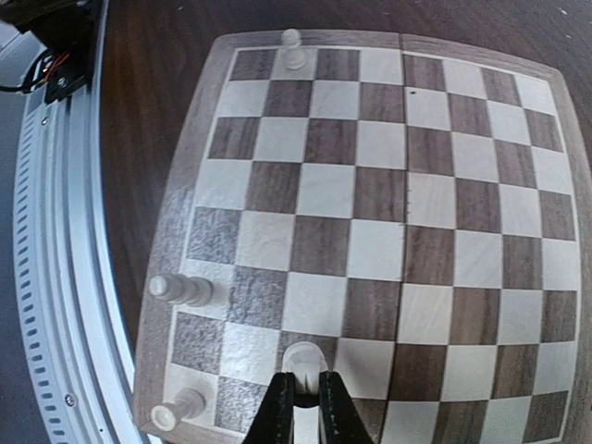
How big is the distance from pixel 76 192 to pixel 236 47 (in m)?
0.180

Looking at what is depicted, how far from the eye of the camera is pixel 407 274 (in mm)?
152

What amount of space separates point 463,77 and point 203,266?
207 millimetres

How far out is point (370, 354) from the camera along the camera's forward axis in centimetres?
14.3

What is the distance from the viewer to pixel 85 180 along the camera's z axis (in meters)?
0.224

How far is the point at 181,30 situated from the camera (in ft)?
0.856

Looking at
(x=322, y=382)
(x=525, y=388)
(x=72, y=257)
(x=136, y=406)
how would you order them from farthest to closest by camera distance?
(x=72, y=257) → (x=136, y=406) → (x=525, y=388) → (x=322, y=382)

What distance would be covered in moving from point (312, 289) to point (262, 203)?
54 mm

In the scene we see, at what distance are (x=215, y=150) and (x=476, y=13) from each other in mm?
281

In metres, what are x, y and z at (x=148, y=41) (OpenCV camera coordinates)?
(-0.158, -0.185, 0.264)

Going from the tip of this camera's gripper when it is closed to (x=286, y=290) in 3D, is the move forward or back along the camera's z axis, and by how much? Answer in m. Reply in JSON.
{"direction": "forward", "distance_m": 0.065}

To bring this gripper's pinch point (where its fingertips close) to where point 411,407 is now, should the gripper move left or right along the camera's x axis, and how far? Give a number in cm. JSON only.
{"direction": "right", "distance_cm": 5.4}

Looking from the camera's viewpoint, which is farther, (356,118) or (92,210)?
(92,210)

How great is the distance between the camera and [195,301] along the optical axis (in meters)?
0.150

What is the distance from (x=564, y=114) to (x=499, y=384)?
192 mm

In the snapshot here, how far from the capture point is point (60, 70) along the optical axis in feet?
0.863

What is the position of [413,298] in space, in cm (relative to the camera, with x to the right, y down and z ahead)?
(5.7, 4.0, 14.8)

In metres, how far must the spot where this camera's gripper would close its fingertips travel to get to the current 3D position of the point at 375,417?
0.071

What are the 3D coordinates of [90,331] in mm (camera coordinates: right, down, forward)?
(-157, 84, 188)

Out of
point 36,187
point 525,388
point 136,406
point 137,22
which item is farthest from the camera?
point 137,22

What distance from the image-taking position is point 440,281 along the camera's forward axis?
0.488 feet

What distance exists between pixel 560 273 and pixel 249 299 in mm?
181

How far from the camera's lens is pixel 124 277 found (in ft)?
0.646

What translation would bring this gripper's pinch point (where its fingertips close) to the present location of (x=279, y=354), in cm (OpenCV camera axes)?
(-1.2, 1.4, 5.7)

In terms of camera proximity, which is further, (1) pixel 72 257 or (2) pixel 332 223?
(1) pixel 72 257

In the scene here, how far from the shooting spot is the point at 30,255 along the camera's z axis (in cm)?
21.0

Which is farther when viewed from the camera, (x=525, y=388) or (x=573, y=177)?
(x=573, y=177)
